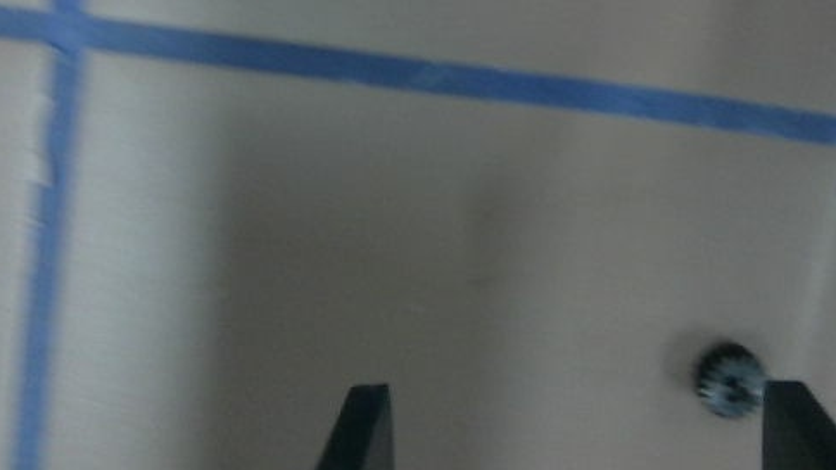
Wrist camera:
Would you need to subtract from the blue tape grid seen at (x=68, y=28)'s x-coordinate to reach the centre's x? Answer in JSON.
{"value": "no"}
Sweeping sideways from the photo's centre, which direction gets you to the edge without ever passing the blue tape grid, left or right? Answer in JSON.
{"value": "right"}
